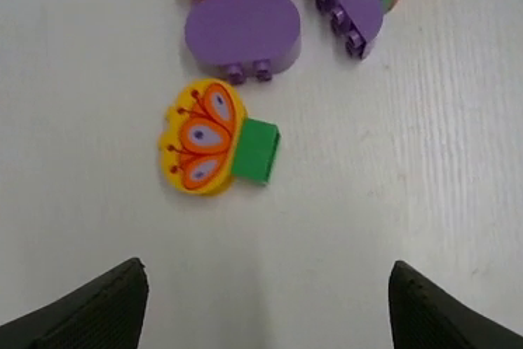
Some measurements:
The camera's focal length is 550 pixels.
### Please estimate how far the green lego brick at (257, 142) lies ahead of the gripper tips along its pointing axis. Answer in cm. Just the number.
13.4

### to reach the green lego brick at (257, 142) do the jaws go right? (Y/N)
N

